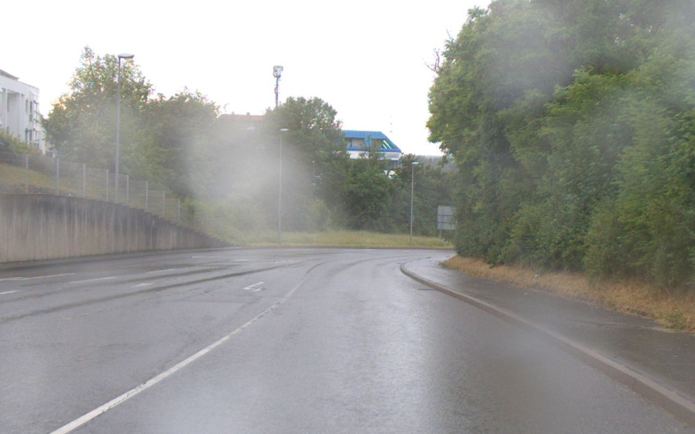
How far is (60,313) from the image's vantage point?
16880 mm

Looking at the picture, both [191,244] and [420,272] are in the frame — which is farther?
[191,244]

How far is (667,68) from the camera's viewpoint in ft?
65.6

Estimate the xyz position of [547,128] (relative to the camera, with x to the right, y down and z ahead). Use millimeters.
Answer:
(5792, -2458, 27257)

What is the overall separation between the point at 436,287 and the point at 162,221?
2182 centimetres

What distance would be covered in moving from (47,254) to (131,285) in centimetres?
1004

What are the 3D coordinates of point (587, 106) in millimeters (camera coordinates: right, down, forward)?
(6166, -2709, 24161)

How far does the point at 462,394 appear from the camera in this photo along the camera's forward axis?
8.93 metres

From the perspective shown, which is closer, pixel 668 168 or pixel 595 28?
pixel 668 168

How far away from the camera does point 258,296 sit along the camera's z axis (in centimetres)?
2135

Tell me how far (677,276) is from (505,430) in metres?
10.9

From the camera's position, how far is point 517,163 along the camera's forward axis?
116 ft

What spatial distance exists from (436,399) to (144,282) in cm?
1799

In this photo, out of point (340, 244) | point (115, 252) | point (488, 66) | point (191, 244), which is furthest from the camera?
point (340, 244)

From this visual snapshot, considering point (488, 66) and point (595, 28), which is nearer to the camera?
point (595, 28)

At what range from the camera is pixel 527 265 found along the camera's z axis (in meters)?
30.1

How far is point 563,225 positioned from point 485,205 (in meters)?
14.1

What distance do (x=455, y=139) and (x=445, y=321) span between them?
30.0 meters

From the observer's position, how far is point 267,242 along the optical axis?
6610 centimetres

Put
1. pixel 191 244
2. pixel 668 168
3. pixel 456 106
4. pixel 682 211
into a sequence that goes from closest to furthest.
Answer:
1. pixel 682 211
2. pixel 668 168
3. pixel 456 106
4. pixel 191 244

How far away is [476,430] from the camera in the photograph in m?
7.31

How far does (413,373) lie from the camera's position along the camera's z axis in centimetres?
1023

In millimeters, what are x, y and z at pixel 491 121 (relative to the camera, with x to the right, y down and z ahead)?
(5454, -3442, 35745)
